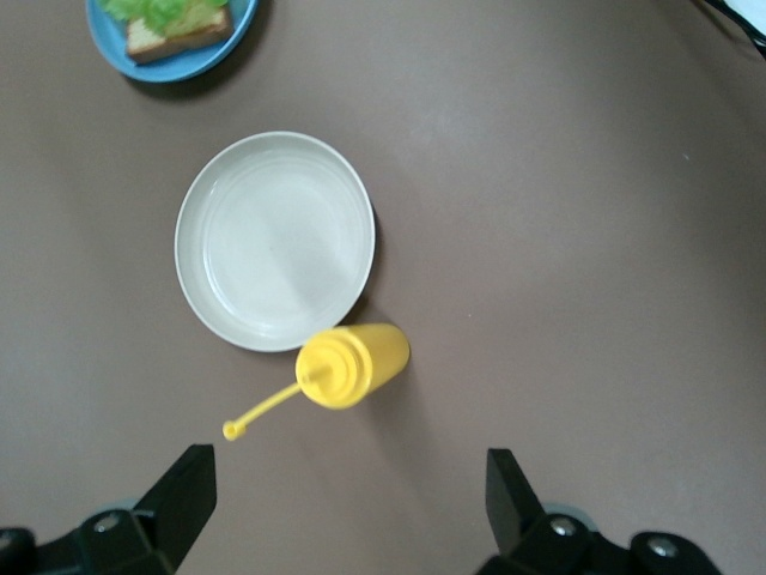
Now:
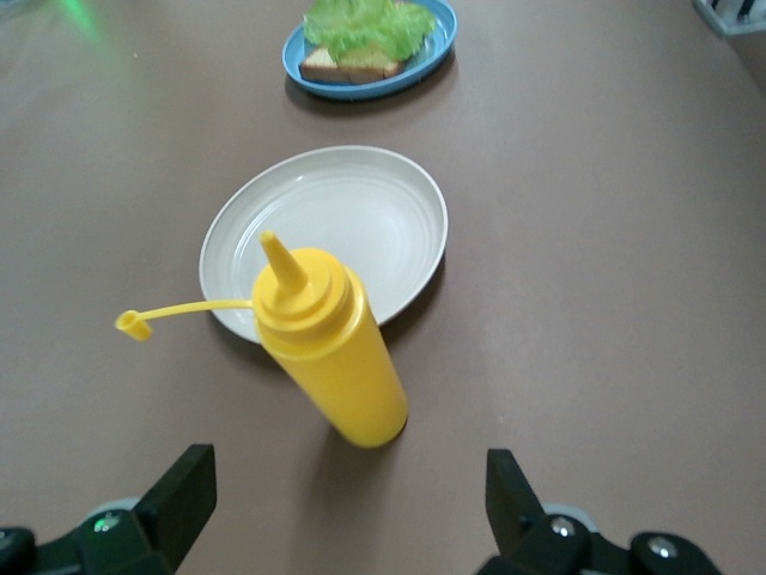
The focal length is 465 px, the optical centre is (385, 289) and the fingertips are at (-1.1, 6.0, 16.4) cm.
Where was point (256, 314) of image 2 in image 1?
[312, 400]
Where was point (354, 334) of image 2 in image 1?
[372, 374]
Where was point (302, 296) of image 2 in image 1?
[334, 380]
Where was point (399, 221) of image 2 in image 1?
[318, 188]
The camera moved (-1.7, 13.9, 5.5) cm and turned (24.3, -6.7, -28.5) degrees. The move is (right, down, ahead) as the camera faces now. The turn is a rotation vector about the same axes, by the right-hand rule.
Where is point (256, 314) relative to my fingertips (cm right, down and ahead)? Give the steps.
Match in image 1: (312, 400)
Lens distortion: small
Without the rotation = (312, 400) rotated by (-24.3, 6.7, 28.5) degrees = (251, 585)
Parallax in y = 585 − 314 = 271 px
Pixels from centre = 585 − 289 = 296 px
Depth = (focal length × move down − pixels from centre × move ahead) ÷ parallax = (465 × 13.9 − 296 × 5.5) ÷ 271 = (6463.5 − 1628) ÷ 271 = 4835.5 ÷ 271 = 17.8 cm
Right of the camera = (x − centre x) × depth ÷ focal length = (256 − 385) × 17.8 ÷ 465 = -4.9 cm
Down from the camera = (y − centre y) × depth ÷ focal length = (314 − 289) × 17.8 ÷ 465 = 1.0 cm
From the fingertips = (right, down, depth) − fingertips = (-4.9, 1.0, 17.8) − (-1.1, 6.0, 16.4) = (-3.8, -5.0, 1.4) cm
Between the fingers? no
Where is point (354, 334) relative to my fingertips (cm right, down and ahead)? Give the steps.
Match in image 1: (372, 374)
Lens distortion: small
Without the rotation = (372, 374) rotated by (-24.3, 6.7, 28.5) degrees = (327, 594)
Parallax in y = 594 − 334 = 260 px
Pixels from centre = 594 − 289 = 305 px
Depth = (focal length × move down − pixels from centre × move ahead) ÷ parallax = (465 × 13.9 − 305 × 5.5) ÷ 260 = (6463.5 − 1677.5) ÷ 260 = 4786 ÷ 260 = 18.4 cm
Right of the camera = (x − centre x) × depth ÷ focal length = (354 − 385) × 18.4 ÷ 465 = -1.2 cm
Down from the camera = (y − centre y) × depth ÷ focal length = (334 − 289) × 18.4 ÷ 465 = 1.8 cm
From the fingertips = (right, down, depth) − fingertips = (-1.2, 1.8, 18.4) − (-1.1, 6.0, 16.4) = (-0.1, -4.2, 2.0) cm
Between the fingers? no
